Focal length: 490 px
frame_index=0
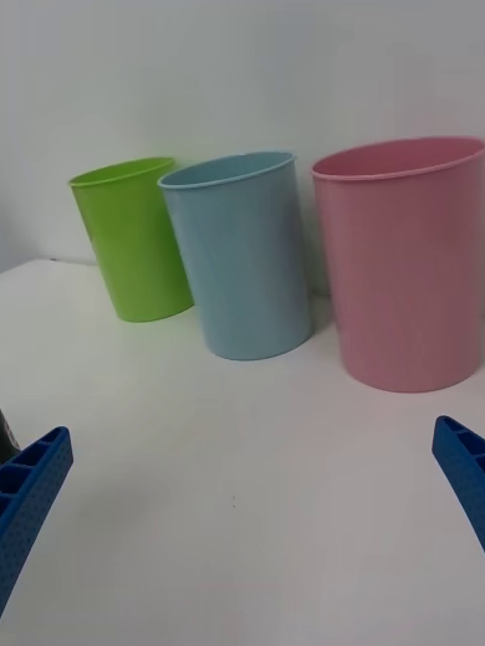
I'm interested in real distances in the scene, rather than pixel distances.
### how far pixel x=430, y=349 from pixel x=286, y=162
About 249 mm.

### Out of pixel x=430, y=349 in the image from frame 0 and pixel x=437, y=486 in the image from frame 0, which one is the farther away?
Pixel x=430, y=349 in the image from frame 0 is the more distant one.

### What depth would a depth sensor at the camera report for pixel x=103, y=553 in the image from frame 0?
Roughly 392 mm from the viewpoint.

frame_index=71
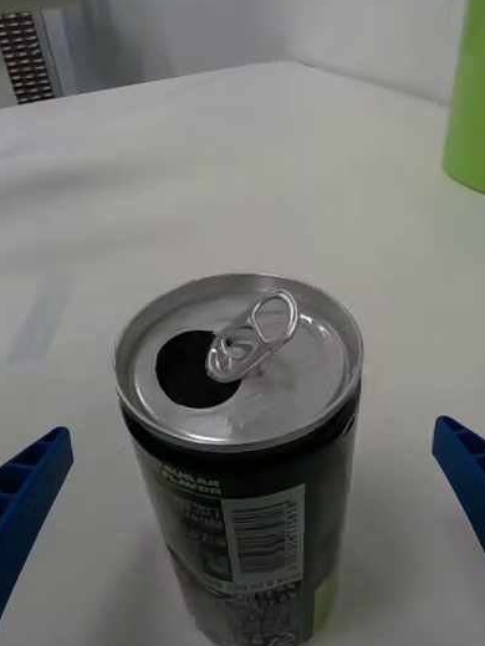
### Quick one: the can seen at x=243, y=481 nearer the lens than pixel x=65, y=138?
yes

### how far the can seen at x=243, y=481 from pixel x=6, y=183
448 mm or so.

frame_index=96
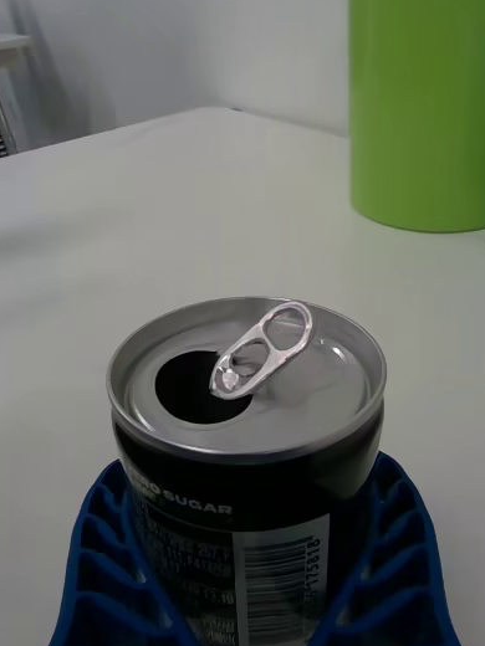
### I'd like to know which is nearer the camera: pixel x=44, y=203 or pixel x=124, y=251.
The nearer one is pixel x=124, y=251.

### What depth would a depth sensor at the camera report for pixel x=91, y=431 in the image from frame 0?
535 mm.

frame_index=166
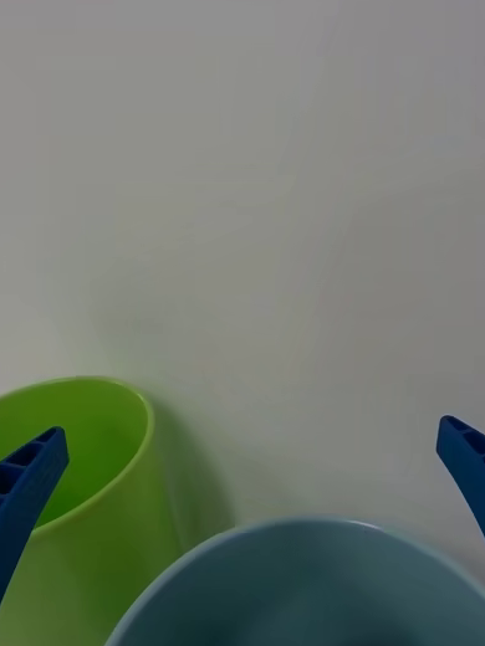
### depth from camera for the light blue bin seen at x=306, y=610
Its depth is about 256 mm.

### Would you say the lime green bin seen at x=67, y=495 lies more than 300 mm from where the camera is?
yes

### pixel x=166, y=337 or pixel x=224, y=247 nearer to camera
That's pixel x=224, y=247.

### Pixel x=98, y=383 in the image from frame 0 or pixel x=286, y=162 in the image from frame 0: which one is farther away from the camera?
Pixel x=98, y=383 in the image from frame 0 lies farther out.

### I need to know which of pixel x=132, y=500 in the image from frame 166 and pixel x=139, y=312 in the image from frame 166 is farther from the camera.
Pixel x=139, y=312 in the image from frame 166 is deeper.

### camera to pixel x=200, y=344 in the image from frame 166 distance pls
I'd say 323 mm.

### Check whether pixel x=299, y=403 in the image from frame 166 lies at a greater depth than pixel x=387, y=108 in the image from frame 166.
yes

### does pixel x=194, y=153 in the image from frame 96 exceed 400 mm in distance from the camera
yes

